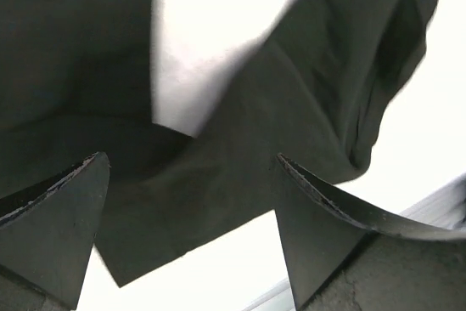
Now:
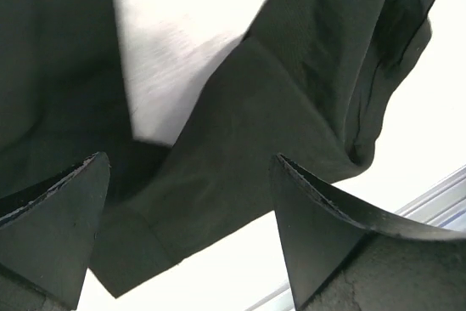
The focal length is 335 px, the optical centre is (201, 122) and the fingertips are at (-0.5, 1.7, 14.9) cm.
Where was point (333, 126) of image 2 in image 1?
[336, 129]
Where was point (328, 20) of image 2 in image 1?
[338, 30]
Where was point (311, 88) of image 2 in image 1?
[318, 92]
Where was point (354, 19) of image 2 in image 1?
[362, 31]
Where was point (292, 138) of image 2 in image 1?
[299, 138]
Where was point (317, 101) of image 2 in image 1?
[323, 105]
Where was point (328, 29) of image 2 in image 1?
[339, 38]
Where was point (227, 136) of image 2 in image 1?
[242, 130]
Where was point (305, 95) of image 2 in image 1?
[314, 98]
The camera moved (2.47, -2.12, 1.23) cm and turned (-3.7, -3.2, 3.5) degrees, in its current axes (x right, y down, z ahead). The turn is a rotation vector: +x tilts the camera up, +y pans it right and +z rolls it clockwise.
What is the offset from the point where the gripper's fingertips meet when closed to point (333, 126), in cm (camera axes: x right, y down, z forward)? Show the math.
Match in image 1: (336, 129)
Lens distortion: small
Without the rotation = (336, 129) rotated by (3.7, 3.2, -3.5) degrees = (358, 98)
Disparity in y = 98 - 126 = -28 px
Pixels from centre = 98 - 122 = -24 px
Depth = (focal length * move down - pixels from centre * move ahead) / disparity = (335 * (-2.12) - (-24) * 1.23) / (-28) = (-710.2 - (-29.52)) / (-28) = -680.68 / (-28) = 24.3 cm
Right of the camera = (x - centre x) * depth / focal length = (333 - 201) * 24.3 / 335 = 9.6 cm
Down from the camera = (y - centre y) * depth / focal length = (126 - 122) * 24.3 / 335 = 0.3 cm
From the fingertips = (right, down, depth) - fingertips = (9.6, 0.3, 24.3) - (-0.5, 1.7, 14.9) = (10.1, -1.4, 9.4) cm
Is that point where the fingertips would close? no
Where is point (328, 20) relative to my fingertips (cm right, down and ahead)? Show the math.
Match in image 1: (338, 30)
Lens distortion: small
Without the rotation = (338, 30) rotated by (3.7, 3.2, -3.5) degrees = (357, -6)
Disparity in x = 357 - 328 = 29 px
Pixels from centre = 357 - 201 = 156 px
Depth = (focal length * move right - pixels from centre * move ahead) / disparity = (335 * 2.47 - 156 * 1.23) / 29 = (827.45 - 191.88) / 29 = 635.57 / 29 = 21.9 cm
Right of the camera = (x - centre x) * depth / focal length = (328 - 201) * 21.9 / 335 = 8.3 cm
Down from the camera = (y - centre y) * depth / focal length = (20 - 122) * 21.9 / 335 = -6.7 cm
From the fingertips = (right, down, depth) - fingertips = (8.3, -6.7, 21.9) - (-0.5, 1.7, 14.9) = (8.8, -8.4, 7.0) cm
Is that point where the fingertips would close? no
